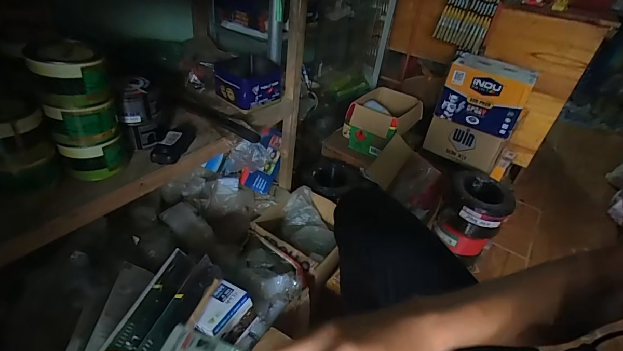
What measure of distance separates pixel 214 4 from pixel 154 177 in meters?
0.644

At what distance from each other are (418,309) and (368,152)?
109.5 cm

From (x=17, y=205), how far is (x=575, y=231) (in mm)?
1916

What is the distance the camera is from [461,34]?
1.470 m

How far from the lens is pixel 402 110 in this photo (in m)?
1.381

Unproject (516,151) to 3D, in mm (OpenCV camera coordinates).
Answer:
(966, -111, 1615)

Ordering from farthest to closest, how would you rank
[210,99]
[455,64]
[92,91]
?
1. [455,64]
2. [210,99]
3. [92,91]

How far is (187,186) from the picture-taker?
105.2cm

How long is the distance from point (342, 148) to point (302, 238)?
49.2 cm

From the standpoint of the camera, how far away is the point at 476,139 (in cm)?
133.0

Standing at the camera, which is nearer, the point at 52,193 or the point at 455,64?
the point at 52,193

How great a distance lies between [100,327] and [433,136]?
1.249 metres

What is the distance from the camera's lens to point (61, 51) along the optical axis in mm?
530

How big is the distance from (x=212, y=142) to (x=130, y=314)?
0.374 m

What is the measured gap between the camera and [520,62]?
147.5 centimetres

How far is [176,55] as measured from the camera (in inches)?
37.27

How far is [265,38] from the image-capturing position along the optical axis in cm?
101.3

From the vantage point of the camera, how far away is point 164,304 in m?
0.670

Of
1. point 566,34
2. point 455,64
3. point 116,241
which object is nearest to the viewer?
point 116,241

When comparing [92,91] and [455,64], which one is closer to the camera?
[92,91]

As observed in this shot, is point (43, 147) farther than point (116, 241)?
No

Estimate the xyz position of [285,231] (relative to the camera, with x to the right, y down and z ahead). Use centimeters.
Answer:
(-9.2, 19.7, 119.4)

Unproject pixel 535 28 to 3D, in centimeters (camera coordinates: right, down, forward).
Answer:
(92.6, -60.8, 141.7)
